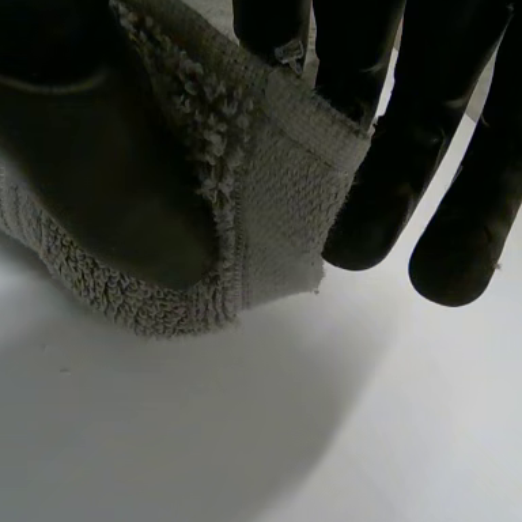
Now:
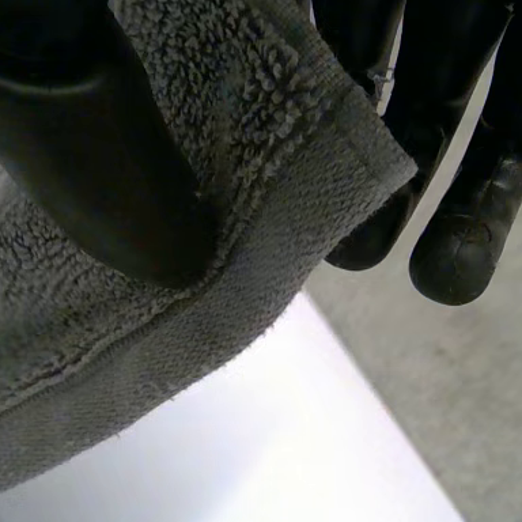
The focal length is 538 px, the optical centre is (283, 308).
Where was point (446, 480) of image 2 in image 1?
out of view
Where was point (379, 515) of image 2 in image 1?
out of view
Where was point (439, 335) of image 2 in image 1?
out of view
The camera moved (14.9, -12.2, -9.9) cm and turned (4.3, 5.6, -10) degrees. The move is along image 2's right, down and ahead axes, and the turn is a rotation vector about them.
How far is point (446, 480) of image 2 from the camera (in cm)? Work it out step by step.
Match in image 1: out of view, so can't triangulate
Depth by eye ~ 71.4 cm
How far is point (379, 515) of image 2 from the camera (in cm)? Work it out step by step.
Match in image 1: out of view, so can't triangulate
Depth by eye ~ 58.1 cm
